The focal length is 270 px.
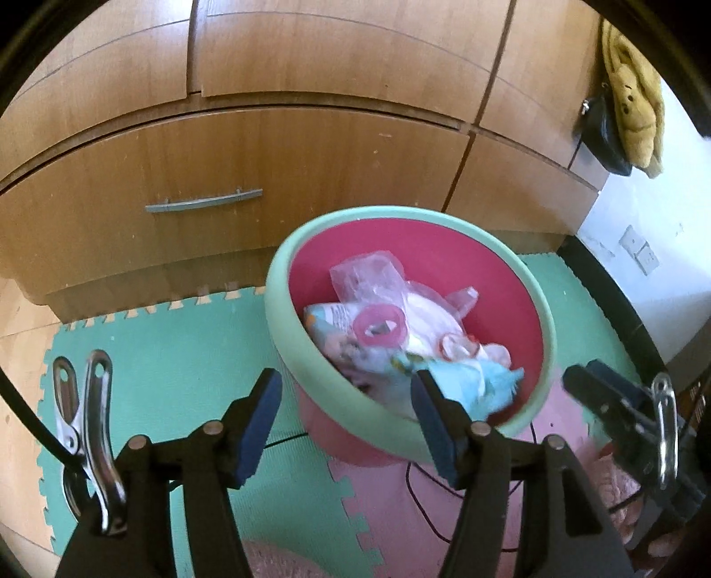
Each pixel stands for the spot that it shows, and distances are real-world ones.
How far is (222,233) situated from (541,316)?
15.93 inches

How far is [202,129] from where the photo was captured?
23.4cm

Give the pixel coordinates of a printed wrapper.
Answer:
(338, 334)

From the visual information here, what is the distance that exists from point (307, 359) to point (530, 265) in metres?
0.880

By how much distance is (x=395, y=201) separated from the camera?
0.418 m

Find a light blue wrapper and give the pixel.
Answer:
(480,383)

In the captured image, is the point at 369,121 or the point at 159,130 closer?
the point at 159,130

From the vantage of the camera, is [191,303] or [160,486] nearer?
[160,486]

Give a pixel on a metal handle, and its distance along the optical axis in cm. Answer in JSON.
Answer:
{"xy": [205, 201], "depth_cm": 29.7}

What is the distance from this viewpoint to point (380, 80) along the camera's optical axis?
0.251m

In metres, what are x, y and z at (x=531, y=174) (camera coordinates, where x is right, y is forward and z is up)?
(0.410, 0.452, 0.285)

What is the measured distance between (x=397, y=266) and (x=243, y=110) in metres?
0.253

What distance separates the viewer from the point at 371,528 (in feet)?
0.874

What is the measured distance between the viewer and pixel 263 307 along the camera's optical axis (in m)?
0.468

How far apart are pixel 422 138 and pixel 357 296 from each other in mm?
271

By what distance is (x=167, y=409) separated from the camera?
319mm

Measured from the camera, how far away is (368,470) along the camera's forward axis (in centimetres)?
32.1

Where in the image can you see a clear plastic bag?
(378, 280)

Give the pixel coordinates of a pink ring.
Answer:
(380,327)

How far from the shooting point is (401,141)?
0.332 m

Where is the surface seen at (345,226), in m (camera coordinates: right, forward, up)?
(-0.001, 0.254, 0.073)

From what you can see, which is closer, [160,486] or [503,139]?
[160,486]

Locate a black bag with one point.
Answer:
(607, 139)
